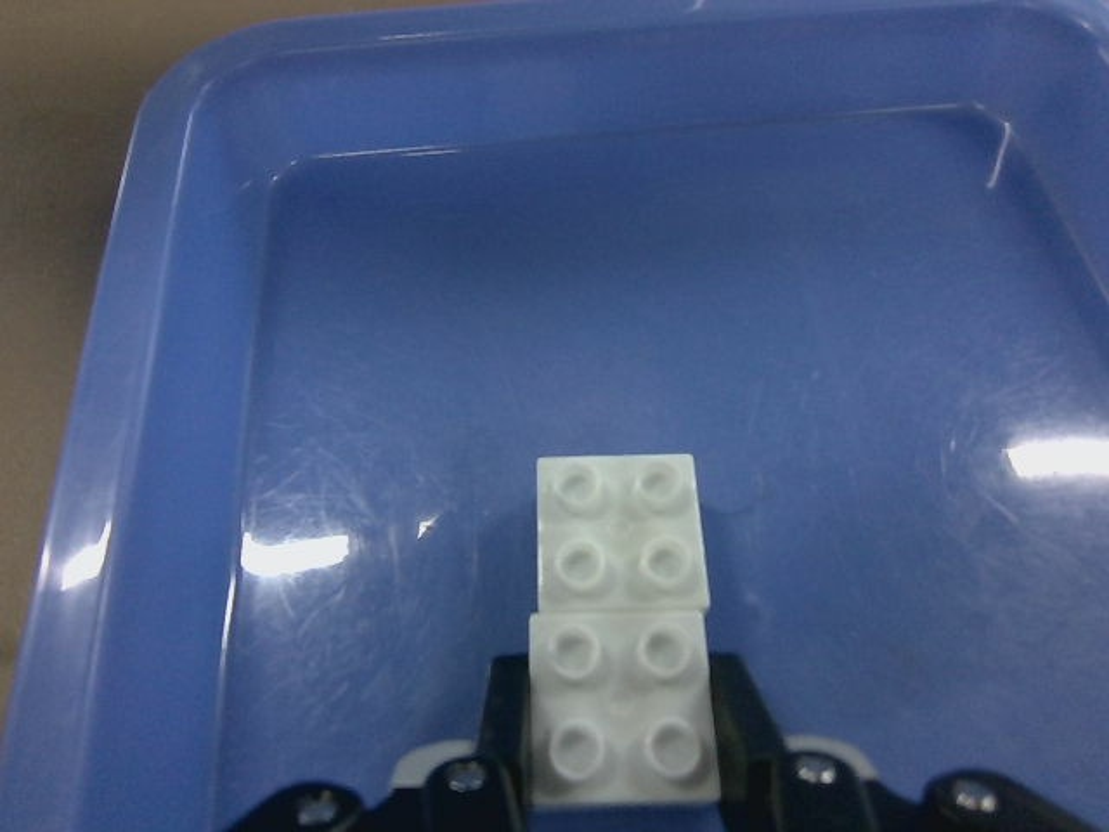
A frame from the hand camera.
the white block at (621,546), width
A rough figure will do.
=> 32 millimetres
